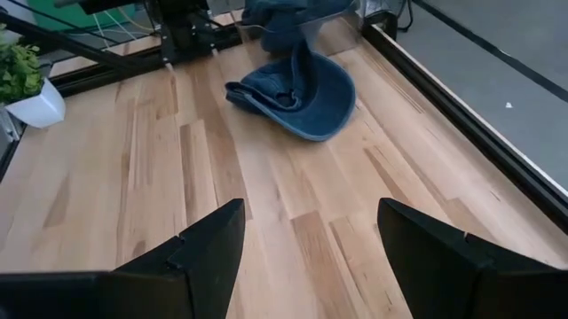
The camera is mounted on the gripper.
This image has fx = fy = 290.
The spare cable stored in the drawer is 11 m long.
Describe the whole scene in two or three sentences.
The view looks across a light wooden work surface made of joined strips, with dark rails along its edges. Blue denim-like fabric, including what looks like a hat, lies toward the back near some black equipment, and a green plant in a white pot stands at the left. Two black gripper fingers reach in from the bottom, and a grey floor is visible at the upper right.
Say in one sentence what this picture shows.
A wooden tabletop is seen past two black gripper fingers, with blue fabric items at the far side and a small potted plant on the left.
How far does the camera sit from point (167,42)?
66 cm
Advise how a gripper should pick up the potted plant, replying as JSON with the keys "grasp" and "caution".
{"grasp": "Hold the pot by its sides and keep it upright.", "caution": "Avoid squeezing or pulling the leaves, and don't tip the pot."}
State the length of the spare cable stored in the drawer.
The spare cable is 11 m long.
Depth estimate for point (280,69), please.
53 cm
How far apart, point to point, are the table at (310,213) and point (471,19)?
264 cm
